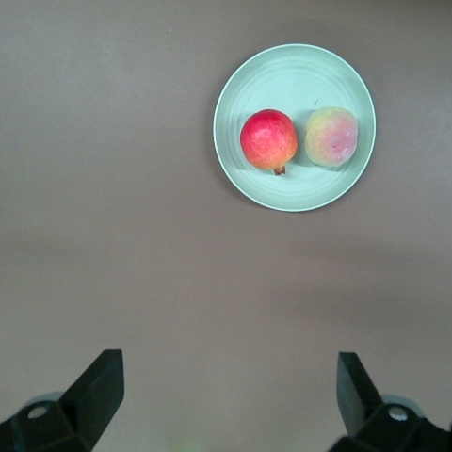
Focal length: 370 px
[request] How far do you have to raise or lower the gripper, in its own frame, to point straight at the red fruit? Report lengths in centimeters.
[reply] up by 14.1 cm
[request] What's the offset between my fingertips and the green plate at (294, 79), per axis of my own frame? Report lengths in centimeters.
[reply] right by 6.6 cm; up by 22.5 cm; forward by 37.2 cm
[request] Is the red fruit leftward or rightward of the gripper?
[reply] right
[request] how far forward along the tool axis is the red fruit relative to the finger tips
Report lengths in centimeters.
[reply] roughly 30.8 cm
